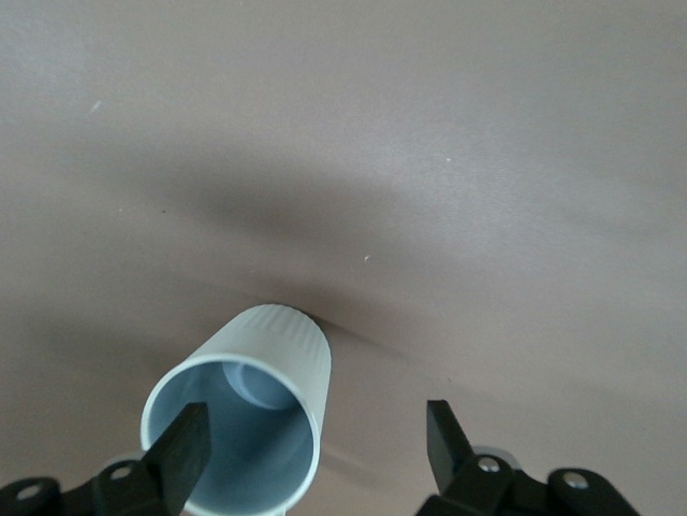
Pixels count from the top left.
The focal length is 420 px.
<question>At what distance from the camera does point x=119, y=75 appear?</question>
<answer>24.9 centimetres</answer>
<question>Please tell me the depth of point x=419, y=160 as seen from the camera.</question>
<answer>24.7 centimetres</answer>
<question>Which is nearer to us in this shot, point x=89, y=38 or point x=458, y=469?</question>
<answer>Point x=458, y=469</answer>
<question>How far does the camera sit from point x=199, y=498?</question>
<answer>18.6 centimetres</answer>
